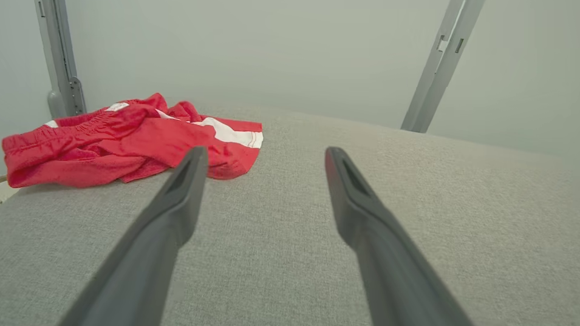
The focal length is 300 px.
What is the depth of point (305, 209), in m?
0.31
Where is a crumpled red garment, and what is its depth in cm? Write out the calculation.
Position in the image: (124, 141)
Endpoints: (2, 147), (262, 133)
Size in pixels = √((262 − 2)² + (147 − 133)²) = 260 px
True size ≈ 30.5 cm
Depth = focal length × true size / size in pixels = 300 × 30.5 / 260 = 35.2 cm
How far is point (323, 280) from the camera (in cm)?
24.3
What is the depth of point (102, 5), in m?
0.77
